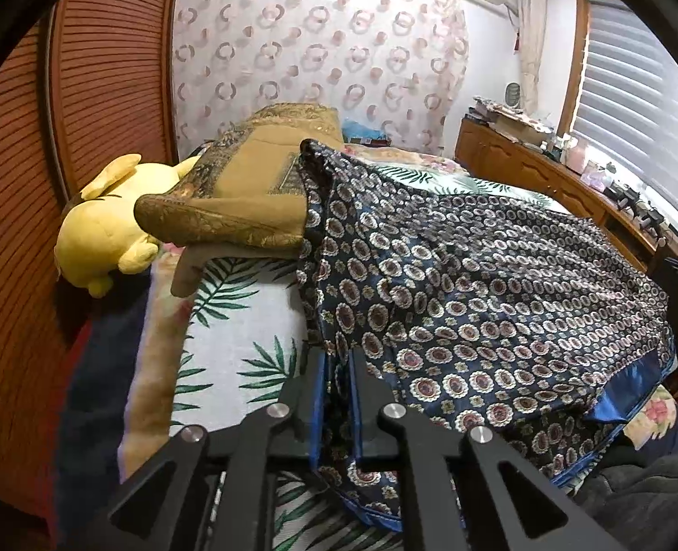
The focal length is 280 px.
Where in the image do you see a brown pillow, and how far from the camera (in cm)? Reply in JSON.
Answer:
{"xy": [255, 200], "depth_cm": 21.0}

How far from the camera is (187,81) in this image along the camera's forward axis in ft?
4.71

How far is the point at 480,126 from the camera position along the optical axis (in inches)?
70.06

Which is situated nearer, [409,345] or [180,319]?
[409,345]

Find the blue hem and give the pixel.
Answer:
(625,391)

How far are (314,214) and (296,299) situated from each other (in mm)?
65

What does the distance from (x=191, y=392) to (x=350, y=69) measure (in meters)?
2.18

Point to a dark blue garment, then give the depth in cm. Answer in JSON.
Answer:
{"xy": [479, 309], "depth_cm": 20.5}

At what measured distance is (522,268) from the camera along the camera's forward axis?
25.3 cm

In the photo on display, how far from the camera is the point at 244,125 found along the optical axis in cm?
32.3

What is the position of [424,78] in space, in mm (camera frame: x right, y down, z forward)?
(657, -1525, 1699)

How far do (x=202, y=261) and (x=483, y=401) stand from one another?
246 millimetres

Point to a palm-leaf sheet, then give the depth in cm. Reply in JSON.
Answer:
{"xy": [246, 327], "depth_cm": 18.2}

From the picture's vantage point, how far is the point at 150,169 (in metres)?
0.55

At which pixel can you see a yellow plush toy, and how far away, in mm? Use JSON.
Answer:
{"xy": [104, 227], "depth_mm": 375}

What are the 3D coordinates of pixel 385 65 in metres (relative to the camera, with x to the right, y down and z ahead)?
(0.343, -1.564, 1.638)

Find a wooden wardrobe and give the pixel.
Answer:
[27,209]

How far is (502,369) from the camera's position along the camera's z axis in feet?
0.53

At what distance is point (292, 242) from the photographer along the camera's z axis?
0.21 metres

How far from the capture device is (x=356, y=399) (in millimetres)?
84

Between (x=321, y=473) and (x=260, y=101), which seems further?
(x=260, y=101)

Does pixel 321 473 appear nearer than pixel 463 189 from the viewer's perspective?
Yes

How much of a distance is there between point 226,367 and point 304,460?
11.5 cm
